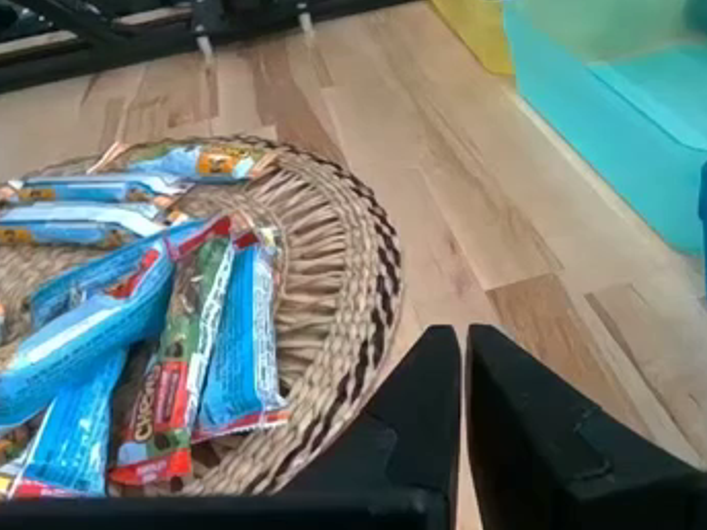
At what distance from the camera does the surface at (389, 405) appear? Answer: About 7.6 centimeters
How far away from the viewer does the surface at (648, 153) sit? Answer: About 33.4 centimeters
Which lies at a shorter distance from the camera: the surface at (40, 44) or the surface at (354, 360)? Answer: The surface at (354, 360)
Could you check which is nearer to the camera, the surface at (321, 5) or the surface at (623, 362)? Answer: The surface at (623, 362)
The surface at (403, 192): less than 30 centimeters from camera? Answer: No
